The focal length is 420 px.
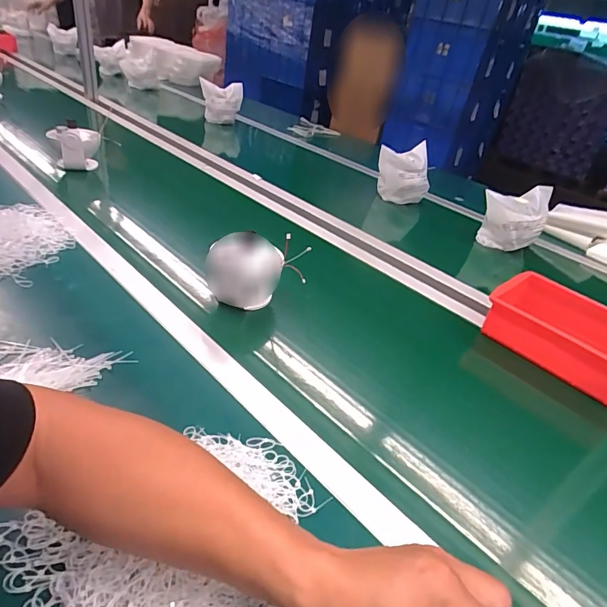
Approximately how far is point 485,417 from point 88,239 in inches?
32.09

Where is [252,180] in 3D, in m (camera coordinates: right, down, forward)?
(-0.139, -0.334, 1.155)

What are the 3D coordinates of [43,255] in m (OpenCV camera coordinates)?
(-0.429, -0.079, 0.701)

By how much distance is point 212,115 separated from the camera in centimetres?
165.0

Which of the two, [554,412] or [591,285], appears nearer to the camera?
[554,412]

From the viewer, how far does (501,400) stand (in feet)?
2.554

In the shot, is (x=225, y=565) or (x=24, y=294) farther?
(x=24, y=294)

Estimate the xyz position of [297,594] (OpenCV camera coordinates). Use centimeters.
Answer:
(-0.4, 17.6, 25.7)

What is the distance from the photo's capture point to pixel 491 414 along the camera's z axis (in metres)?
0.806

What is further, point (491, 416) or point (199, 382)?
point (491, 416)

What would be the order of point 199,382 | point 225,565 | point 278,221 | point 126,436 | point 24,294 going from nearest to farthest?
1. point 225,565
2. point 126,436
3. point 199,382
4. point 24,294
5. point 278,221

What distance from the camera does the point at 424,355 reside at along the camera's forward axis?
82.3 centimetres

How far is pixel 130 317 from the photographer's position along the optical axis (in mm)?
626

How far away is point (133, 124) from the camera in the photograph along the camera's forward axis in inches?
54.85

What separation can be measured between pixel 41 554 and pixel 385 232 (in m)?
1.116

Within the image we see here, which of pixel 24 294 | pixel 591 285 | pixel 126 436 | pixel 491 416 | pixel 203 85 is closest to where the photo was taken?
pixel 126 436

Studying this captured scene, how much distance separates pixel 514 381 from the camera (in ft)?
2.418

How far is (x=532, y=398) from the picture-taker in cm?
73.2

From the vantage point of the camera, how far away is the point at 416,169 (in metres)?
1.146

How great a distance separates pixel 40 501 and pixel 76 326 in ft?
1.216

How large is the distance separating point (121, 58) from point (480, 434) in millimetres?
2040

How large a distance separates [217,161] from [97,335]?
2.529 ft

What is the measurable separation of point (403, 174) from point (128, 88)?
1.513m
